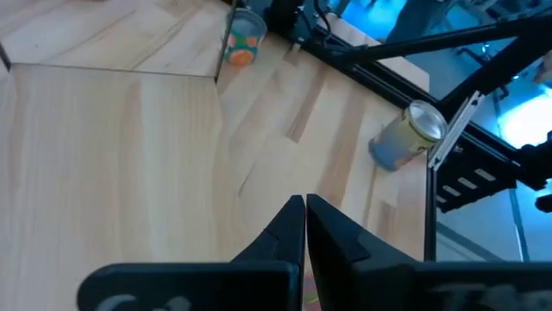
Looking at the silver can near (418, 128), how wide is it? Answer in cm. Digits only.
6.1
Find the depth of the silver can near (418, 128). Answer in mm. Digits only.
379
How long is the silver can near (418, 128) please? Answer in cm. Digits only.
11.8
